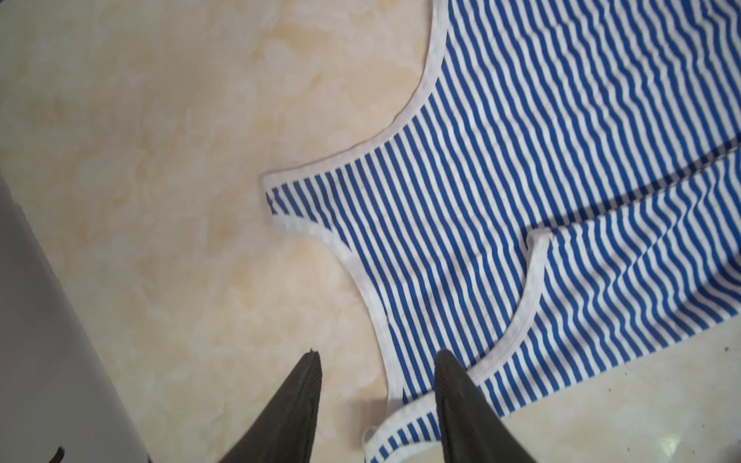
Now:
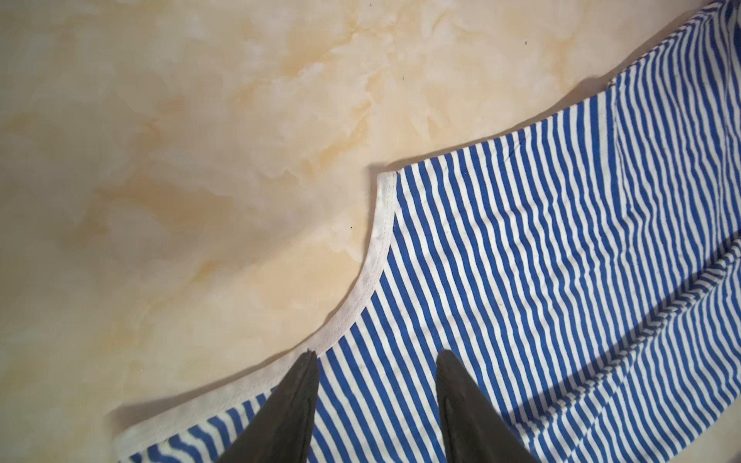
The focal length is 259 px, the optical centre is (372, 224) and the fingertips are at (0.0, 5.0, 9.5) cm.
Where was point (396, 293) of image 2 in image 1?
[449, 96]
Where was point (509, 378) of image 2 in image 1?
[561, 182]
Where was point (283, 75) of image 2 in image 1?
out of view
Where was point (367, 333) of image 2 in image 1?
[425, 124]
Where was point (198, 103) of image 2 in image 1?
out of view
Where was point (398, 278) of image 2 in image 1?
[451, 84]
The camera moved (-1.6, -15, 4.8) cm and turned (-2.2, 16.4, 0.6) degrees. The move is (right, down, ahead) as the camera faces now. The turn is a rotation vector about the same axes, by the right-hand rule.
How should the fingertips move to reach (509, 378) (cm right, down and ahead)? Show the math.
Match in image 1: (561, 182)
Lens distortion: small
Corrected for the turn = (561, 182) rotated by (2.2, -16.4, -0.6) degrees = (465, 177)
Disparity in y = 177 - 378 = -201 px
Pixels from centre = 177 - 224 = -47 px
Depth = (focal length * move down - pixels from centre * move ahead) / disparity = (259 * (-15) - (-47) * 4.8) / (-201) = (-3885 - (-225.6)) / (-201) = -3659.4 / (-201) = 18.2 cm
Right of the camera ≈ 9.6 cm
Down from the camera ≈ 10.2 cm
Offset = (right, down, depth) - fingertips = (9.6, 10.2, 18.2) - (0.0, 5.0, 9.5) = (9.6, 5.2, 8.7) cm
Between the fingers? no
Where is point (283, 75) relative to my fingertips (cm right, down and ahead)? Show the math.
Match in image 1: out of view, so can't triangulate
Depth ≈ 14.9 cm
Right of the camera ≈ -5.1 cm
Down from the camera ≈ -8.0 cm
Offset = (right, down, depth) - fingertips = (-5.1, -8.0, 14.9) - (0.0, 5.0, 9.5) = (-5.1, -13.0, 5.4) cm
Between the fingers? no
